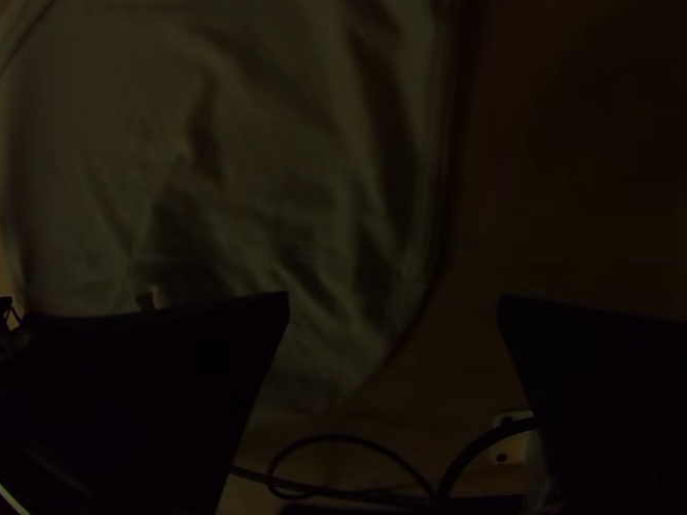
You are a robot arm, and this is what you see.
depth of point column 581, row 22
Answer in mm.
104 mm
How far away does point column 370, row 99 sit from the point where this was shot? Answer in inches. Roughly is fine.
6 in
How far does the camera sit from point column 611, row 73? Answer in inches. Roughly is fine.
4 in
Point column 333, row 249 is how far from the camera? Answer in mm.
178 mm
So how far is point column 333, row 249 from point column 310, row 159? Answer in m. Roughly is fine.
0.05 m
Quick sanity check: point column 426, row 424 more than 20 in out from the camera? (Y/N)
N
